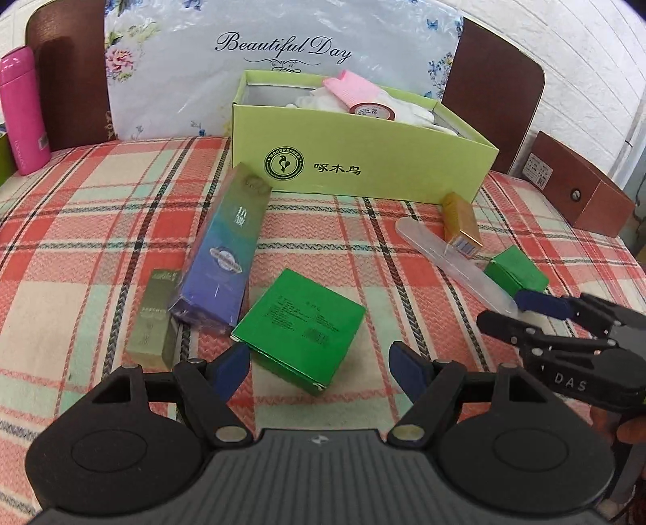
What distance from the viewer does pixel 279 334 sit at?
6.47 inches

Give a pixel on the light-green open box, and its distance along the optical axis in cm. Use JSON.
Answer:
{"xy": [363, 161], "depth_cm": 27.0}

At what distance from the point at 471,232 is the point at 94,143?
1.707 feet

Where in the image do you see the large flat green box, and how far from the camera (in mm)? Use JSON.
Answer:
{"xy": [300, 323], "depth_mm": 171}

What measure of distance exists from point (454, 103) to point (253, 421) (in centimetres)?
48.9

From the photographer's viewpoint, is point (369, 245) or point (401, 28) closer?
point (369, 245)

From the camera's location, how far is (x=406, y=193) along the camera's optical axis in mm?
307

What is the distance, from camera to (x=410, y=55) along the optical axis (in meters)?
0.322

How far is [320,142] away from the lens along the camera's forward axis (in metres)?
0.248

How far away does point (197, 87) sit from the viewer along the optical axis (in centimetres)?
31.8

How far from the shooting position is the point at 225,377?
0.360ft

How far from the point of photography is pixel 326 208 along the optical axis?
0.279 meters

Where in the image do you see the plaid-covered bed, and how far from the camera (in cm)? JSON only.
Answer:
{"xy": [101, 225], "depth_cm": 21.5}

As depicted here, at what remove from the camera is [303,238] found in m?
0.247

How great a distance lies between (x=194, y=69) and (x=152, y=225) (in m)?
0.235

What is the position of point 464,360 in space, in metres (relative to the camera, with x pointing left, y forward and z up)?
(-0.105, 0.192, -0.063)

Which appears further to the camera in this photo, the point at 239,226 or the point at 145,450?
the point at 239,226

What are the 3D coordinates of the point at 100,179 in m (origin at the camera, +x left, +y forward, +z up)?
(0.244, 0.259, 0.106)

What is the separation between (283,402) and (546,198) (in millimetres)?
579

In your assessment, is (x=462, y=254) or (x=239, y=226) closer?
(x=239, y=226)
